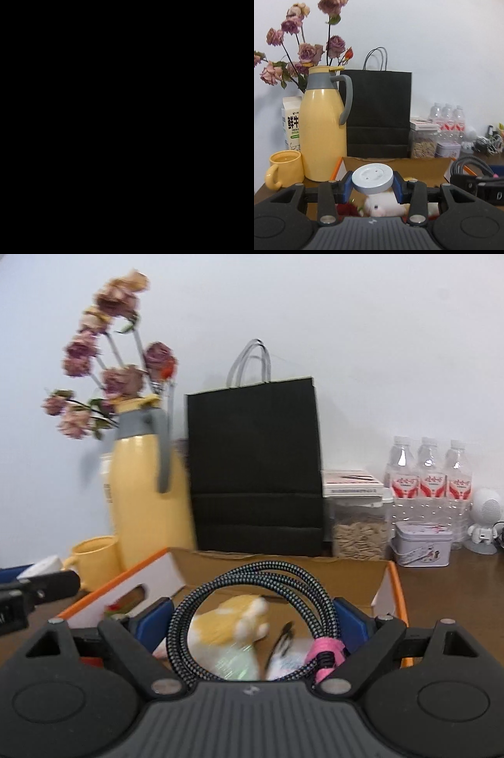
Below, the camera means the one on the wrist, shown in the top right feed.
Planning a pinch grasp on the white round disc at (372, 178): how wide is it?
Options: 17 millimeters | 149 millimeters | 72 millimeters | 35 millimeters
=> 35 millimeters
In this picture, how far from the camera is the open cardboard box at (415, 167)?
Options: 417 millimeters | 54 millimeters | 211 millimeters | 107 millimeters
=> 417 millimeters
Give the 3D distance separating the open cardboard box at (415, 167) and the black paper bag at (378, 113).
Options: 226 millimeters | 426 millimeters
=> 226 millimeters
